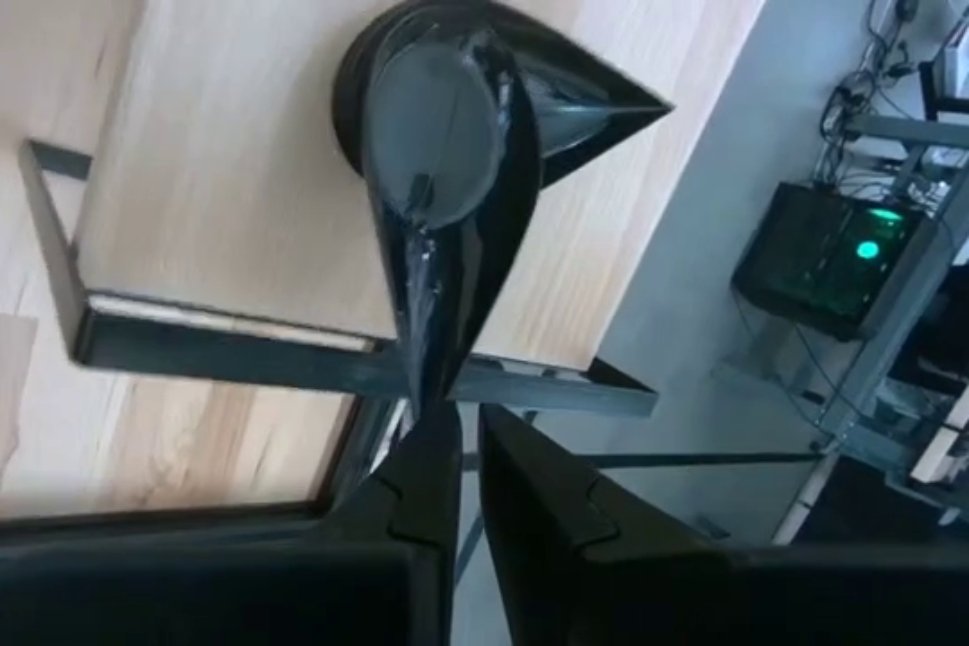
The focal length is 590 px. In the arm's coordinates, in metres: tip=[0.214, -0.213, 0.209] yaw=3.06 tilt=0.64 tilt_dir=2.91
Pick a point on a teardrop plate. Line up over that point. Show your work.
Teardrop plate: pixel (456, 124)
Where the gripper would land: (412, 380)
Error right in the image ≈ 0.025 m
Error up in the image ≈ 0.048 m
Image right, in the arm's axes = (cos(yaw), sin(yaw)) = (cos(3.06), sin(3.06)) = (-0.997, 0.082)
Image up, in the arm's axes = (-sin(yaw), cos(yaw)) = (-0.082, -0.997)
Move = error right * image right + error up * image up = 0.025 * (-0.997, 0.082) + 0.048 * (-0.082, -0.997) = (-0.029, -0.046) m
New position = tip + move = (0.214, -0.213) + (-0.029, -0.046) = (0.185, -0.259) m
Distance to move = sqrt((-0.029)^2 + (-0.046)^2) = 0.054 m
Lined up before moving (within 0.02 m)? 0.054 >= 0.02, so no
